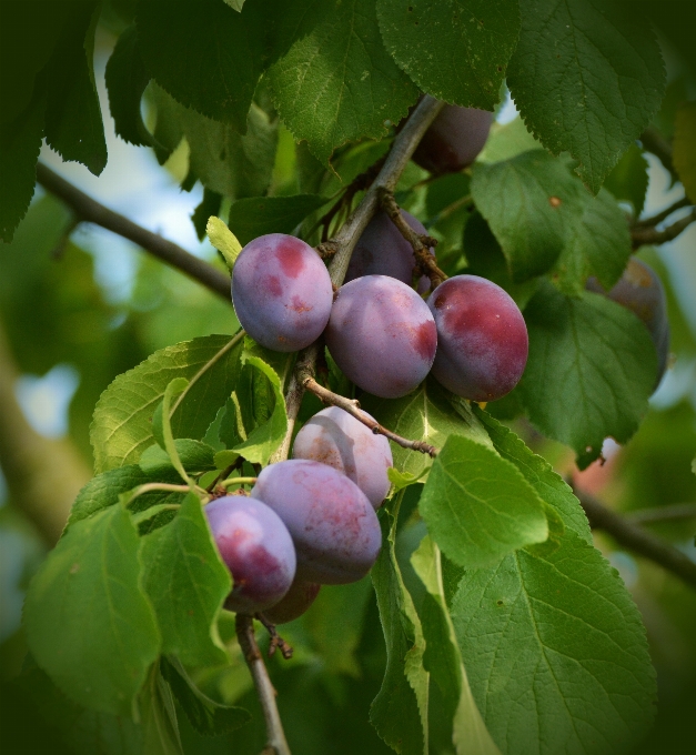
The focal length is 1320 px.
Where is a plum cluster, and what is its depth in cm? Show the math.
Position in the image: (305, 519)
Edges: (236, 610), (370, 432)
Size in the image = √((370 − 236)² + (610 − 432)²) = 223 px
True size ≈ 7.1 cm
Depth = focal length × true size / size in the image = 1320 × 7.1 / 223 = 42.0 cm
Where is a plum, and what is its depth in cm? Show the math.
Position in the image: (322, 520)
Edges: (278, 463), (365, 573)
Size in the image = √((365 − 278)² + (573 − 463)²) = 140 px
True size ≈ 4.5 cm
Depth = focal length × true size / size in the image = 1320 × 4.5 / 140 = 42.4 cm
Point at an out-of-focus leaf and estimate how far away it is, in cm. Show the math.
Position in the image: (93, 614)
Edges: (91, 516), (98, 710)
Size in the image = √((98 − 91)² + (710 − 516)²) = 194 px
True size ≈ 5.8 cm
Depth = focal length × true size / size in the image = 1320 × 5.8 / 194 = 39.5 cm
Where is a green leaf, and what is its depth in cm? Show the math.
Position in the image: (401, 654)
Edges: (396, 499), (407, 754)
Size in the image = √((407 − 396)² + (754 − 499)²) = 255 px
True size ≈ 9.1 cm
Depth = focal length × true size / size in the image = 1320 × 9.1 / 255 = 47.1 cm
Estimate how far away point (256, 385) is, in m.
0.49
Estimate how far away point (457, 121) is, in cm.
61.0
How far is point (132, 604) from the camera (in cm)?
39.0
